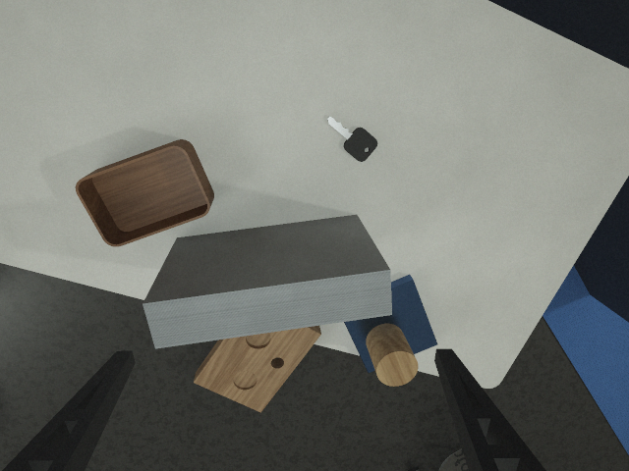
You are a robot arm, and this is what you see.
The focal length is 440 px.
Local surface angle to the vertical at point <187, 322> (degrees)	90°
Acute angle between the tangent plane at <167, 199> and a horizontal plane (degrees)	0°
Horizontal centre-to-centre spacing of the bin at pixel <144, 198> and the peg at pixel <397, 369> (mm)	237 mm
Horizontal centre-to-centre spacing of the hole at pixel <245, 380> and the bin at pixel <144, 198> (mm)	186 mm
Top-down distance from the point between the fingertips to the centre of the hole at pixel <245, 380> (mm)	188 mm
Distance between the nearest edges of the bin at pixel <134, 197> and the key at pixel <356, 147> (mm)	102 mm
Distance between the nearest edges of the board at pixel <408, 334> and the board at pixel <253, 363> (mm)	22 mm
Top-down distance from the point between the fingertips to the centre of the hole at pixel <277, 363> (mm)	169 mm
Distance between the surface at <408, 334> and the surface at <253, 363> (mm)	142 mm
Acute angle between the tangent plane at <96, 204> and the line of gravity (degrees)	0°
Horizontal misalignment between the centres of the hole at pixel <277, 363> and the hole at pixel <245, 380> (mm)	34 mm
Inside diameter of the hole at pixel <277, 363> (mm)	12 mm
